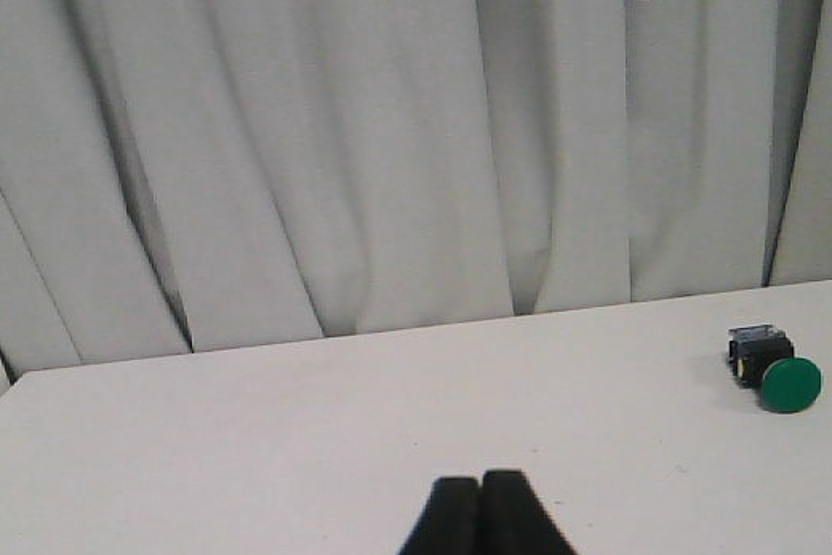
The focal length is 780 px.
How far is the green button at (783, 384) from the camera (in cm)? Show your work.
Real size ≈ 3.6 cm
Edges: (762, 384), (821, 384)
Size in pixels = 821 - 762 = 59 px
Distance = focal length · real size / size in pixels = 780 · 3.6 / 59 = 47.6 cm
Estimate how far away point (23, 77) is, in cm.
54.9
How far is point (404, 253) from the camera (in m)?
0.644
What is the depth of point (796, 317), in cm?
63.8
